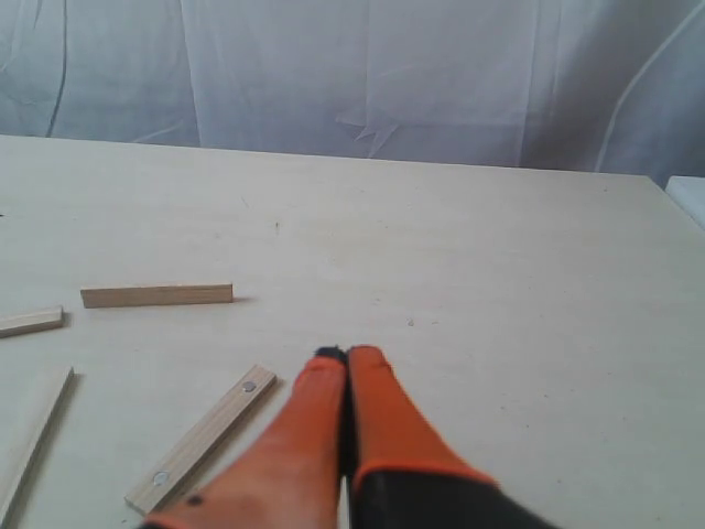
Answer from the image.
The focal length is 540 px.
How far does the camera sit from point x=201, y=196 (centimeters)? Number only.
57.6

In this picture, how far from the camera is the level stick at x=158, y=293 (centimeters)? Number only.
41.9

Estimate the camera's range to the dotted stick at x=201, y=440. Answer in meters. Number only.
0.317

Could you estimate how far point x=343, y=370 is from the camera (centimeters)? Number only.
10.3

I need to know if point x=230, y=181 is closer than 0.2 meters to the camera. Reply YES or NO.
NO

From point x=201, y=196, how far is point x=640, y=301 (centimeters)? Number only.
42.9

